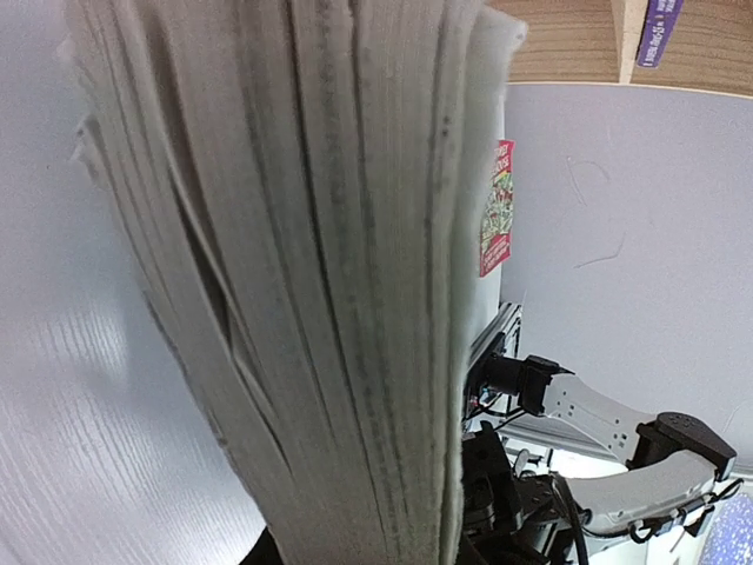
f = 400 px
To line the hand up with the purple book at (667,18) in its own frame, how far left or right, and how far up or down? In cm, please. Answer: 18.3 to the right and 16.1 up
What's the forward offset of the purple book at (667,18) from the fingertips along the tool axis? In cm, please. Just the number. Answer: 15.0
